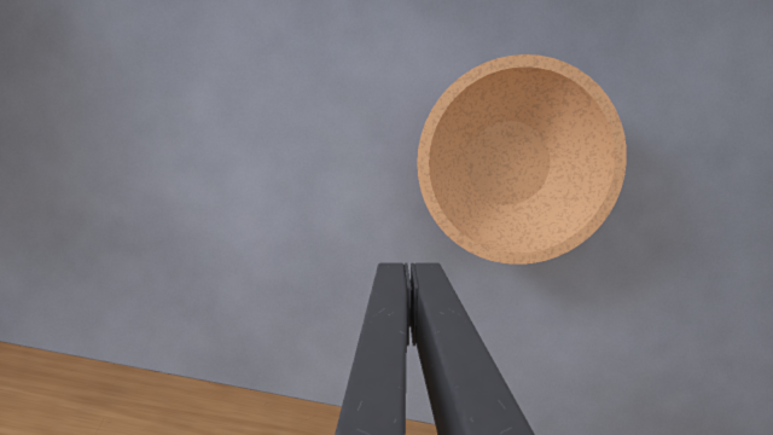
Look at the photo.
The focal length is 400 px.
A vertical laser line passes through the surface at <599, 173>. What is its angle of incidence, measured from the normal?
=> Approximately 52°.
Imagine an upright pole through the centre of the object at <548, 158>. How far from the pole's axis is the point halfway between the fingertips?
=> Approximately 0.07 meters.
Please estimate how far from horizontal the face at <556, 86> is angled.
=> Approximately 52°.
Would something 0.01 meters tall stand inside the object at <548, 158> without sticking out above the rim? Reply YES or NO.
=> YES.
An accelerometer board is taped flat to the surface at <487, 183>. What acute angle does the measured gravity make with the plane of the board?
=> Approximately 90°.
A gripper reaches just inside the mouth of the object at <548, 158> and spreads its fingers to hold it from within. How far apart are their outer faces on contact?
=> Approximately 0.08 meters.
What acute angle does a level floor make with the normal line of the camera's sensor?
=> Approximately 84°.
